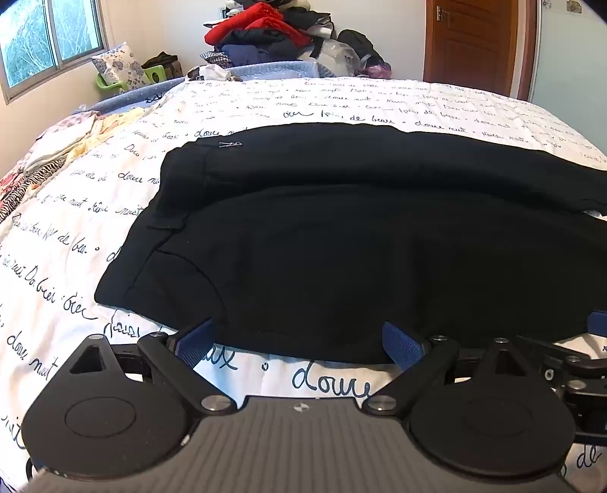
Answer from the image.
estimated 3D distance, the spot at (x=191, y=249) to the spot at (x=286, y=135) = 8.0 in
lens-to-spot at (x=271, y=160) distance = 11.8 in
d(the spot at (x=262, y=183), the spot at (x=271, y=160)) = 1.3 in
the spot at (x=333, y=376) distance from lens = 5.9 in
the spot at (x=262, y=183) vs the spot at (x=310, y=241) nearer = the spot at (x=310, y=241)
